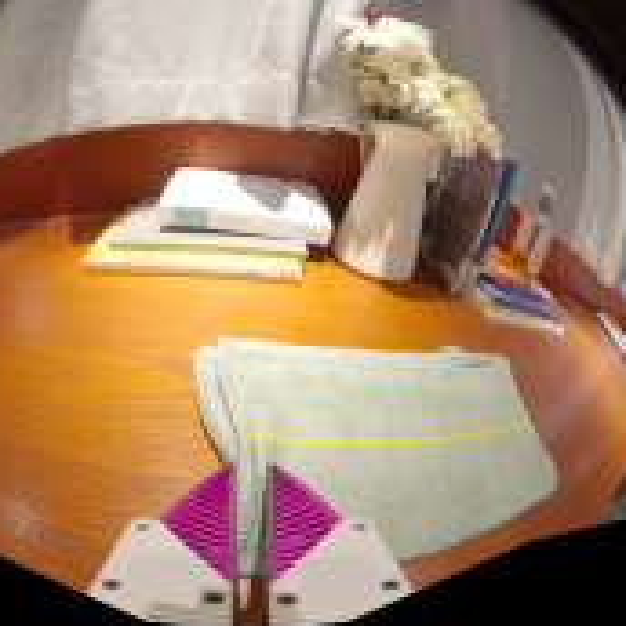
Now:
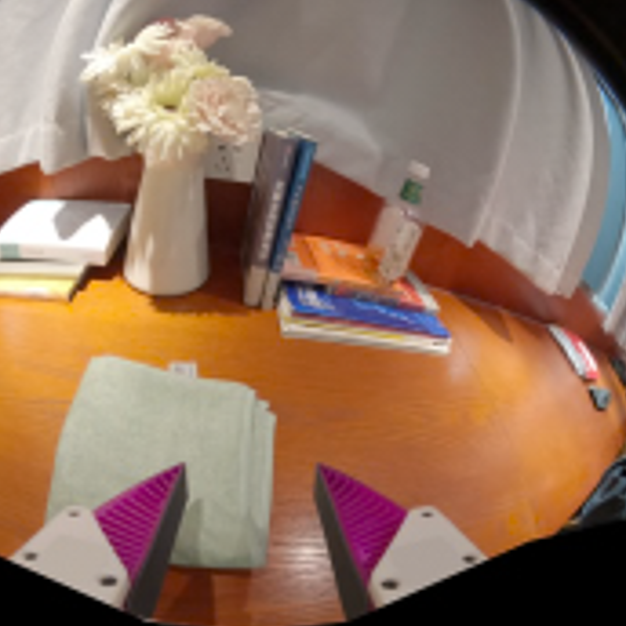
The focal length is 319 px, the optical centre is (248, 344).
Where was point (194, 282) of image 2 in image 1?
[411, 270]
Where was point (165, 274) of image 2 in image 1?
[398, 261]
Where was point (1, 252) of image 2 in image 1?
[175, 219]
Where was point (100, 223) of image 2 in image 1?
[303, 201]
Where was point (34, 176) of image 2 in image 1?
[185, 139]
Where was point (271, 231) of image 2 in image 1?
[483, 230]
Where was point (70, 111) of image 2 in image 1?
[302, 68]
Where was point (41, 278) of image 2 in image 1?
[252, 254]
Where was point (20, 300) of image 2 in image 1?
[223, 279]
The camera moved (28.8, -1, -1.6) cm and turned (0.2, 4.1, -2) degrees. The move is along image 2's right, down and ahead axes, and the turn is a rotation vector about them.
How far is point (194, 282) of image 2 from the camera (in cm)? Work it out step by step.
In image 1: (411, 270)
Lens distortion: too large to triangulate
Estimated depth ≈ 44.4 cm
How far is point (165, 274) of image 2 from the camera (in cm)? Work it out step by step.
In image 1: (398, 261)
Lens distortion: too large to triangulate
Estimated depth ≈ 41.6 cm
